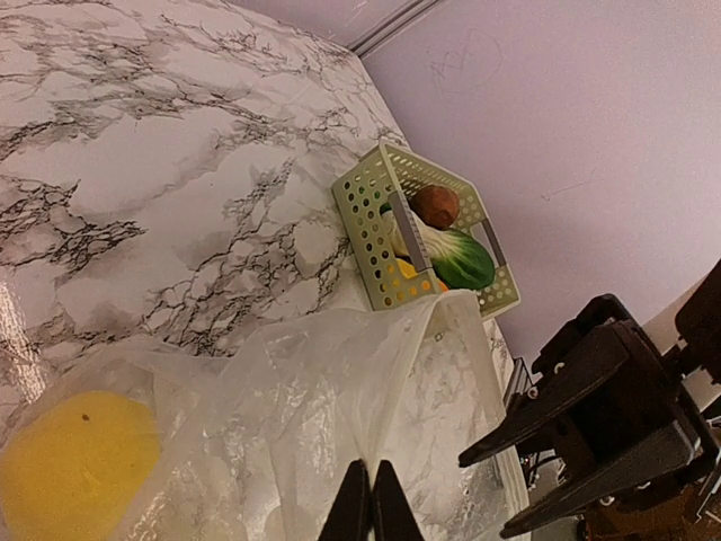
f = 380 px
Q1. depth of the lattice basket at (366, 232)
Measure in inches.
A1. 15.4

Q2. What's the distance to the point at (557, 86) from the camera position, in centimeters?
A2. 56.3

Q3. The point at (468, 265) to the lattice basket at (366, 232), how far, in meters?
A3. 0.172

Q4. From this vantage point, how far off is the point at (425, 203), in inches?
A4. 17.7

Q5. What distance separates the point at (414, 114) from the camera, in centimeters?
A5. 70.5

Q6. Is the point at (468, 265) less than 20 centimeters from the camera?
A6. no

